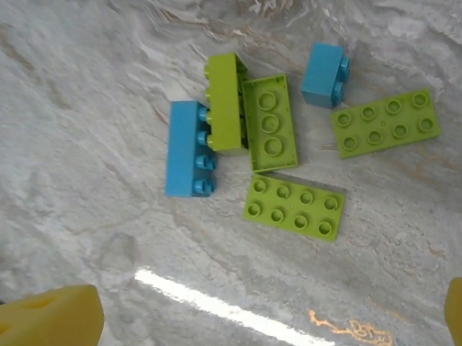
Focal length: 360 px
What distance is the light blue lego seen at [191, 162] from the camera at in cm? A rough figure will do. Around 23 cm
To pick up the lime brick seen at [400, 120], how wide is it across in cm? A rough figure will do. Around 3 cm
In the real world, how long is the lime brick seen at [400, 120] in cm? A rough figure will do. Around 6 cm
